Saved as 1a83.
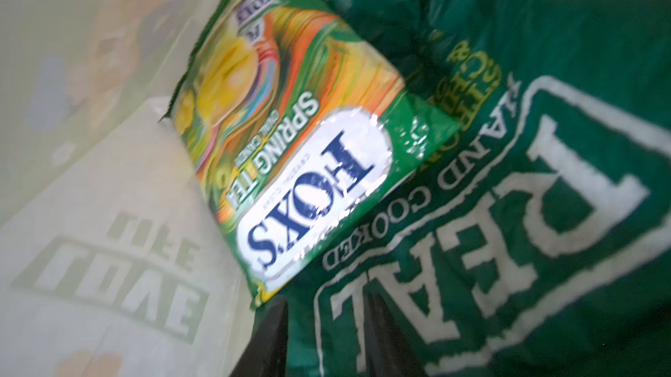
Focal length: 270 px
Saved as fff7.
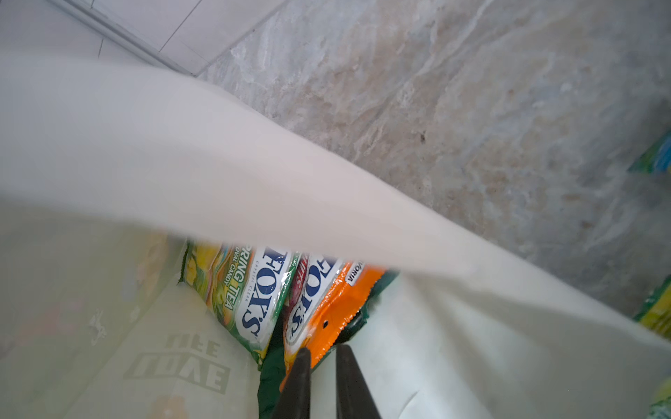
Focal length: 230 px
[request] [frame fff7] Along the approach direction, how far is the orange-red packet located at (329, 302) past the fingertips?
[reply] 6.7 cm
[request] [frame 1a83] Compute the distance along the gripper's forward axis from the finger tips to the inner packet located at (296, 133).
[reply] 4.4 cm
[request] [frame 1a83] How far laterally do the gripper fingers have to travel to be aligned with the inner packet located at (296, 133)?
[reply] left 1.1 cm
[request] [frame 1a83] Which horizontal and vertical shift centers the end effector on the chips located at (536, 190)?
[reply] right 6.4 cm, up 4.3 cm
